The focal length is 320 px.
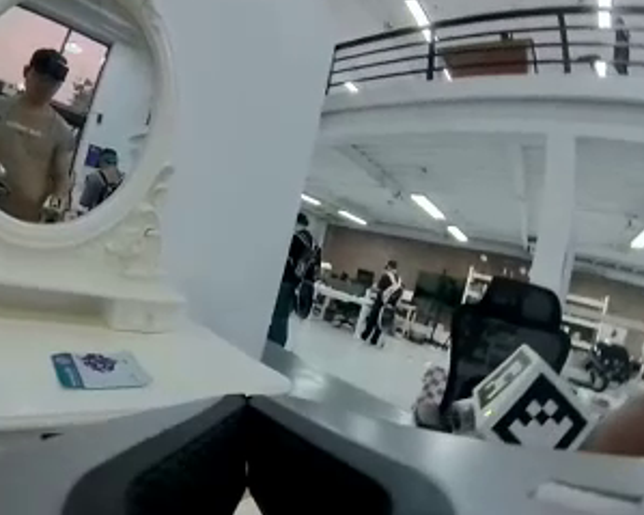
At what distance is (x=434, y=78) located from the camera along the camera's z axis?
316.3cm

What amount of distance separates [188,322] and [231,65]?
31.61 inches

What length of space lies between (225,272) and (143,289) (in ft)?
1.158

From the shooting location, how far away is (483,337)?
1382 millimetres

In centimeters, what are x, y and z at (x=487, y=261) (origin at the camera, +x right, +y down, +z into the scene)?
(320.9, 10.3, 621.2)

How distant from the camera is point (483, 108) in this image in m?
2.732

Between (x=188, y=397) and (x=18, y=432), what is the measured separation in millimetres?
266

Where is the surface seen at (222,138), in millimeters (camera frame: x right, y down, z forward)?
(-295, -366, 923)

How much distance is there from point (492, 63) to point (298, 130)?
269.7 centimetres

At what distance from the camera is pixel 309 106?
125.5 centimetres

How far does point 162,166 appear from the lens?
0.759 metres

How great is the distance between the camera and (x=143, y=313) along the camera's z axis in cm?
67.3

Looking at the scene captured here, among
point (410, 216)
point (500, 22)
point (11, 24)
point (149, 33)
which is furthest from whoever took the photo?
point (410, 216)

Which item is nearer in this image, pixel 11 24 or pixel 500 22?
pixel 11 24

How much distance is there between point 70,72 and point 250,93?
570 mm

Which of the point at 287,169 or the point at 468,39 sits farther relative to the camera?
the point at 468,39

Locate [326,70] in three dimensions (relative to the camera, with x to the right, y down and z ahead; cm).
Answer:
(4.5, -81.6, 131.0)

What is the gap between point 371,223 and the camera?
19.213 ft

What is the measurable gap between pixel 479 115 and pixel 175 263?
294.3 cm

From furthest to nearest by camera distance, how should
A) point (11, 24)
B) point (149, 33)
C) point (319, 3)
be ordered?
point (319, 3) > point (149, 33) > point (11, 24)

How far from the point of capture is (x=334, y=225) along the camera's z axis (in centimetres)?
590.2

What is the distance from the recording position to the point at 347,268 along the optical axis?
239.64 inches
